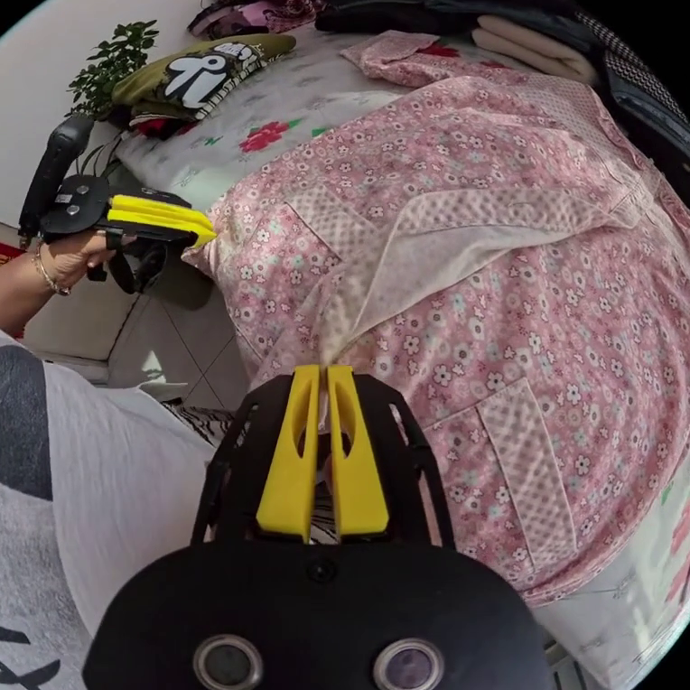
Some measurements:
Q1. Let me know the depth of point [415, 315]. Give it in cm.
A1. Estimated at 16.2 cm.

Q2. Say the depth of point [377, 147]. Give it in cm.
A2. 20.5 cm.

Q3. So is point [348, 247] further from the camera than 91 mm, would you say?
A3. Yes

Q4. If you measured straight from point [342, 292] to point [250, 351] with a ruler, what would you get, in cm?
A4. approx 9.6 cm

